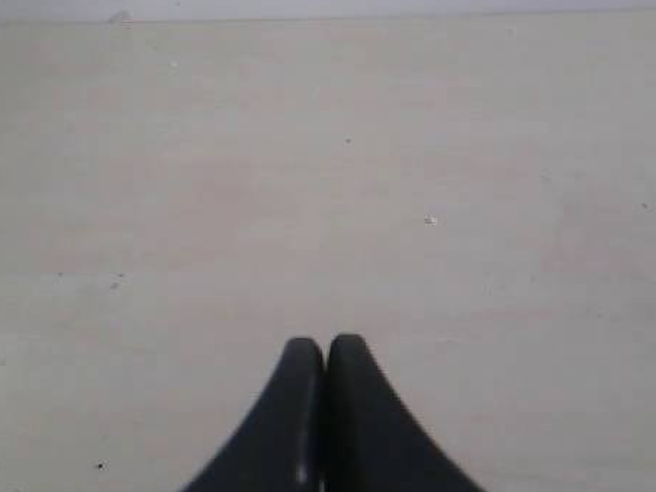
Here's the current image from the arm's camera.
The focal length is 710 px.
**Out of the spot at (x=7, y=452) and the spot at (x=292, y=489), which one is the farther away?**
spot at (x=7, y=452)

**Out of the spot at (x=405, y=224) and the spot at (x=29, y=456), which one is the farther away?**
spot at (x=405, y=224)

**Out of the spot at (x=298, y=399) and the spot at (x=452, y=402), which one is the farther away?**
spot at (x=452, y=402)

